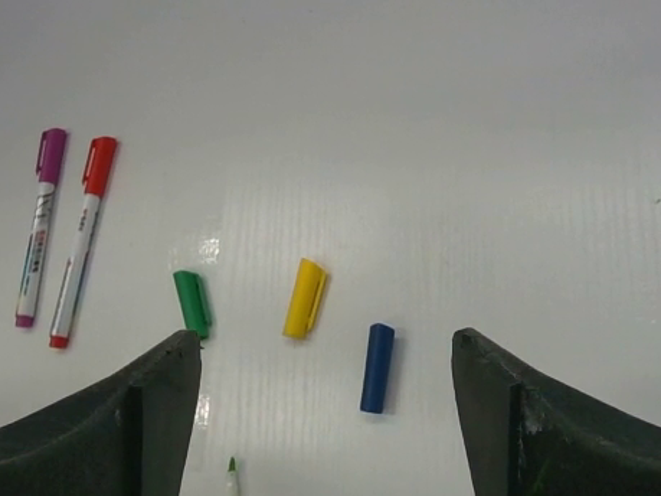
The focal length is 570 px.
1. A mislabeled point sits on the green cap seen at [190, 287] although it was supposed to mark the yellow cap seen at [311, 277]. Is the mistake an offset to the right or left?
left
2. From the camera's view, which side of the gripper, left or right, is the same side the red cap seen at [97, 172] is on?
left
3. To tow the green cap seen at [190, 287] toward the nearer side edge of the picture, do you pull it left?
yes
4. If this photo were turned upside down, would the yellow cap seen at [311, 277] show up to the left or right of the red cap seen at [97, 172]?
left
